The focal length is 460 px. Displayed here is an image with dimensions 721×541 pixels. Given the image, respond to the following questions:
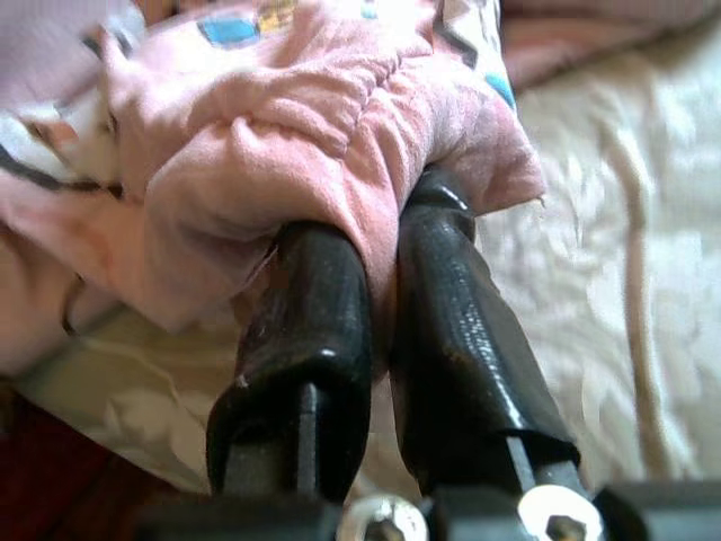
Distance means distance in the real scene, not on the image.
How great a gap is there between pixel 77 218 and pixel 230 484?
0.945 feet

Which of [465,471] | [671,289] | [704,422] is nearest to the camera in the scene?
[465,471]

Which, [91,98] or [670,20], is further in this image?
[670,20]

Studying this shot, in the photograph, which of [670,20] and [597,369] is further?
[670,20]

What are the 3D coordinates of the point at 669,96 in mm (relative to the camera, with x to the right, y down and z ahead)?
(258, -141, 367)

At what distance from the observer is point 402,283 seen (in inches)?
2.47

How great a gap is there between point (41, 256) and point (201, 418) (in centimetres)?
14.7

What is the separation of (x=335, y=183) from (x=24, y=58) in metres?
0.413

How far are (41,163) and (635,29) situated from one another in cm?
48.4

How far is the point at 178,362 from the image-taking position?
0.282 meters

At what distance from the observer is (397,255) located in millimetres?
66

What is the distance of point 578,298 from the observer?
0.285 metres

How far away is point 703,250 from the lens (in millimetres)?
297

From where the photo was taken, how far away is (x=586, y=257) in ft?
0.981

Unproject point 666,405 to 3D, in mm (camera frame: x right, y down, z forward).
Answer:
(174, 78, 251)

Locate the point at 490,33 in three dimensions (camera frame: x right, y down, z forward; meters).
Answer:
(0.101, -0.177, 0.339)

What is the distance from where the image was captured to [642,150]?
34.2 cm

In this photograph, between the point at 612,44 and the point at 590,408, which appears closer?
the point at 590,408

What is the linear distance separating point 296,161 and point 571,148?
0.335m

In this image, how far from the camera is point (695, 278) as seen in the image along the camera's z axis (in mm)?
288

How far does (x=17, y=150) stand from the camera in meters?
0.300

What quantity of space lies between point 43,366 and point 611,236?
401 millimetres

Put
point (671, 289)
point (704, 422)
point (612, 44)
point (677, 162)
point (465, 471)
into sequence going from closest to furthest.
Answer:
point (465, 471), point (704, 422), point (671, 289), point (677, 162), point (612, 44)
